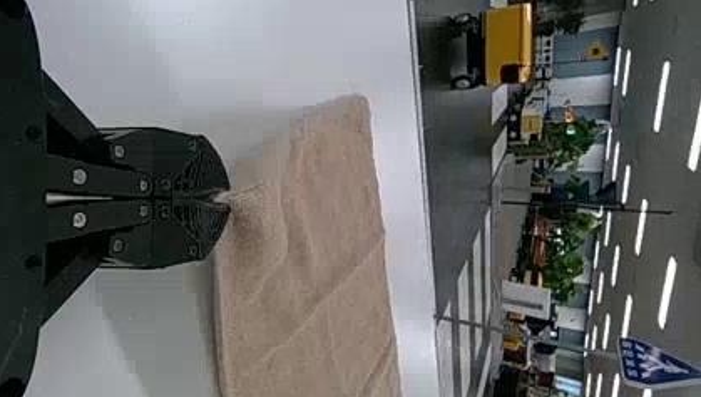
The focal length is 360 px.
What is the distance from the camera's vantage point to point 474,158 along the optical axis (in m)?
5.194

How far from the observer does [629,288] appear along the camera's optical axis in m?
8.325

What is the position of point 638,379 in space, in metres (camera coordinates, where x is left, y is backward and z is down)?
(-2.077, -2.598, 1.305)

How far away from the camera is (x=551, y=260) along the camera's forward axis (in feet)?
33.871

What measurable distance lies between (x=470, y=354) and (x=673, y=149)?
4.726 meters

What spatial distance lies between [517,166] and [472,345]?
5.105 meters

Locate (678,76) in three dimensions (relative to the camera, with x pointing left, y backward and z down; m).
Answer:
(-5.435, -5.961, -2.028)

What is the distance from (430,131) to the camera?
338.4cm

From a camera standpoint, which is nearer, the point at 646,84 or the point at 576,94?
the point at 646,84

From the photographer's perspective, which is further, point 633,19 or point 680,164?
point 633,19

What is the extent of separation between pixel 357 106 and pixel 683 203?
6.904 metres

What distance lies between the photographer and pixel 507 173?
785.3 centimetres

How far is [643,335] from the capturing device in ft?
22.881

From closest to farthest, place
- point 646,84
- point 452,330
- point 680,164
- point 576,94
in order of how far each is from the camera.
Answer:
point 452,330
point 680,164
point 646,84
point 576,94

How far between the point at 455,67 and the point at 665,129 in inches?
199.85

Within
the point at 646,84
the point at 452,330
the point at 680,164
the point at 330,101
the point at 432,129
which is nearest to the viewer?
the point at 330,101

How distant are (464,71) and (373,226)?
4470mm

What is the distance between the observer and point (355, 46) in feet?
1.523

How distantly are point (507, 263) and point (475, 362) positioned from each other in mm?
3627

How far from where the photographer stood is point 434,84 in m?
3.405

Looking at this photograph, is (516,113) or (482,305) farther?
(516,113)

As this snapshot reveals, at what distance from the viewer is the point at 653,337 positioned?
6339 millimetres

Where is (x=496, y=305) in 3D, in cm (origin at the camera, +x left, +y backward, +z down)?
(-298.2, -740.8, 219.5)
